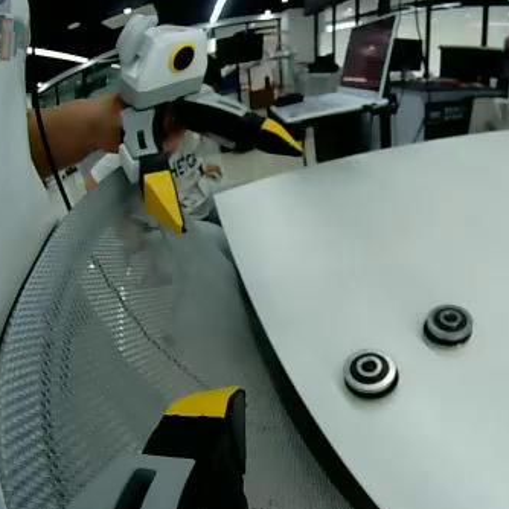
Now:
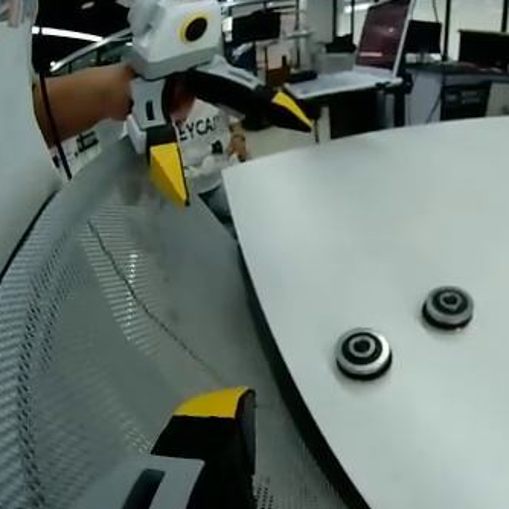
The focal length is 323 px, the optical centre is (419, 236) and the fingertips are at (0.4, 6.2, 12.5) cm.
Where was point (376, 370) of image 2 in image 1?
[384, 388]
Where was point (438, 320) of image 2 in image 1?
[439, 337]
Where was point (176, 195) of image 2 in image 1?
[172, 222]
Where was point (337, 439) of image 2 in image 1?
[351, 457]
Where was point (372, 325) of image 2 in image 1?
[377, 345]
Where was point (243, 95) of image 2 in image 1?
[232, 123]
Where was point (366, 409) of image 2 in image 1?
[376, 426]
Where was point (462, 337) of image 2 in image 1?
[463, 353]
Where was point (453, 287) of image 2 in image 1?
[452, 305]
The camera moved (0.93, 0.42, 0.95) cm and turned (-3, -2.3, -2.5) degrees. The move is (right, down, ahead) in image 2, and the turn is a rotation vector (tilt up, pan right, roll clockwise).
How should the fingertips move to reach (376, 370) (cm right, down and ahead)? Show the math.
Match in image 1: (384, 388)
Lens distortion: too large to triangulate
Estimated depth: about 21.8 cm
Right of the camera: about -3.1 cm
Down from the camera: about 9.7 cm
From the fingertips = (right, down, depth) - fingertips = (-3.1, 9.7, 21.8) - (0.4, 6.2, 12.5) = (-3.5, 3.5, 9.3) cm
Would the fingertips close on that exact spot? no
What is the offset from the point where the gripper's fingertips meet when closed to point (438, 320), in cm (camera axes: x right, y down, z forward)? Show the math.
Match in image 1: (439, 337)
Lens distortion: small
Corrected for the turn = (439, 337) rotated by (3, 2.3, 2.5) degrees = (448, 320)
Parallax in x = 448 - 438 = 10 px
Pixels from centre = 448 - 419 = 29 px
Depth = (focal length * move right - pixels from centre * move ahead) / parallax = (323 * 0.93 - 29 * 0.95) / 10 = (300.39 - 27.55) / 10 = 272.84 / 10 = 27.3 cm
Right of the camera: about 1.6 cm
Down from the camera: about 7.3 cm
From the fingertips = (right, down, depth) - fingertips = (1.6, 7.3, 27.3) - (0.4, 6.2, 12.5) = (1.2, 1.1, 14.8) cm
Would the fingertips close on that exact spot? no
